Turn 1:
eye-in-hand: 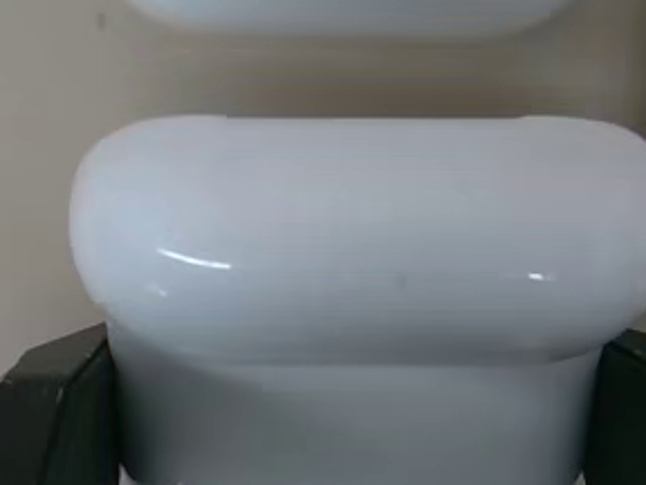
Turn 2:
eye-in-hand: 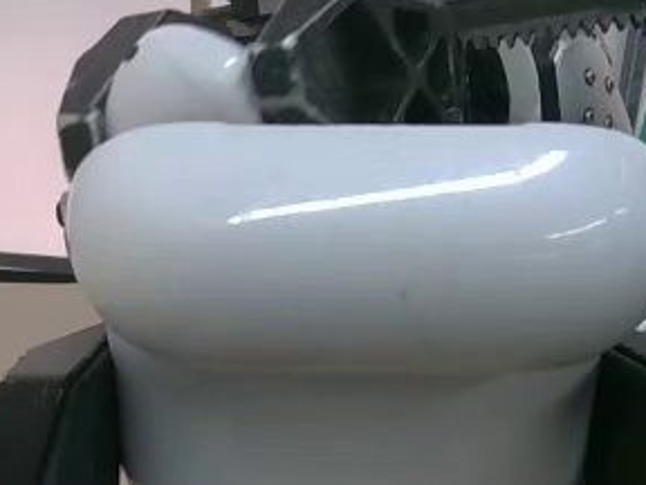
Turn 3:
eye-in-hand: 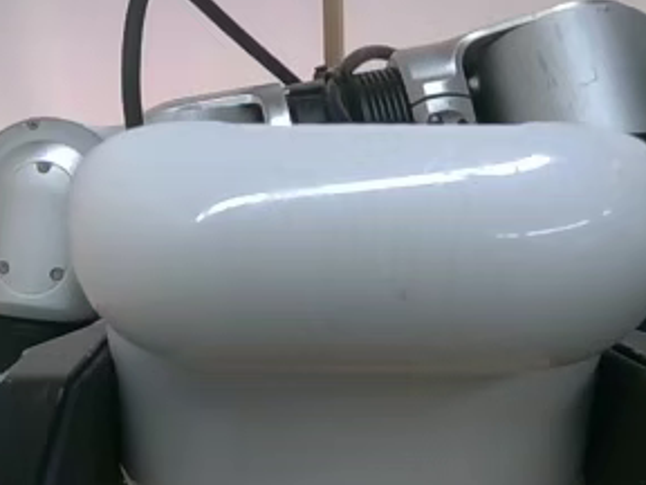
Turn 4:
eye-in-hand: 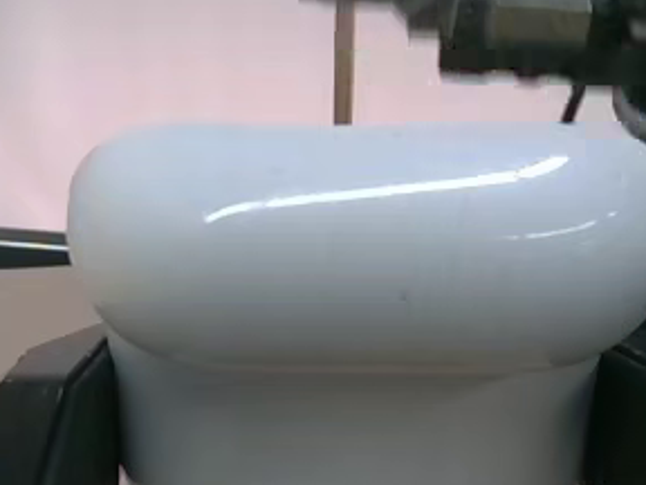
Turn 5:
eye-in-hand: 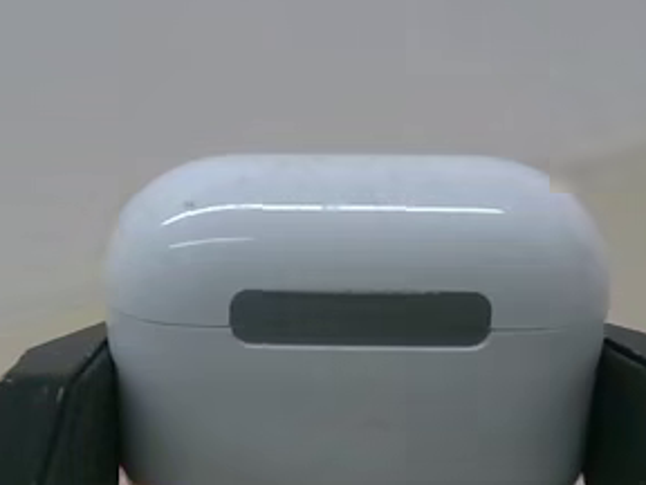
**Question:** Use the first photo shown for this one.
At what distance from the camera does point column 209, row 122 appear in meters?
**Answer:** around 0.078 m

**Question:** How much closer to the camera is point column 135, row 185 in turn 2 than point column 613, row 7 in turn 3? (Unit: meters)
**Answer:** 0.227 m

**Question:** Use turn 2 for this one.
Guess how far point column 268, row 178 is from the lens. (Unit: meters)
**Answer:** around 0.076 m

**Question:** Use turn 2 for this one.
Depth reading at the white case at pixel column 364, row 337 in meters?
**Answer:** around 0.076 m

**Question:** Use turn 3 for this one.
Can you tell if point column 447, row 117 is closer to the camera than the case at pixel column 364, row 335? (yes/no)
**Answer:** no

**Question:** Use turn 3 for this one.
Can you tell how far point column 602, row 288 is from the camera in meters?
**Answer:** around 0.075 m

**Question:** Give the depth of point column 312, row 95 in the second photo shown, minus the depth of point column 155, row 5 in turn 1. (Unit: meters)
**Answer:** 0.021 m

